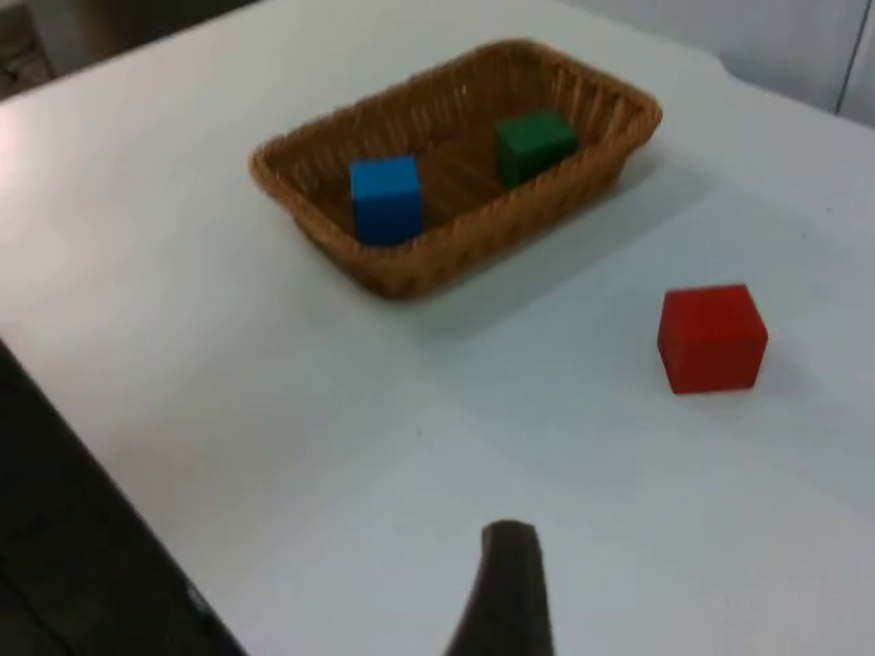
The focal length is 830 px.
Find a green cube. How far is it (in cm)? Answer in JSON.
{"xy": [533, 142], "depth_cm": 63.6}
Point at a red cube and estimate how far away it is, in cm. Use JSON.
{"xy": [712, 328], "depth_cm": 49.7}
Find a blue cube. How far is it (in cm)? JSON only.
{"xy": [387, 192], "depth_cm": 60.4}
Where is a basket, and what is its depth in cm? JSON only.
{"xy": [439, 116], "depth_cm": 73.1}
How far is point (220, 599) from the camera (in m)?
0.45
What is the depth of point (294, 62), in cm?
88.5
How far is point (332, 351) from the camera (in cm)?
57.3
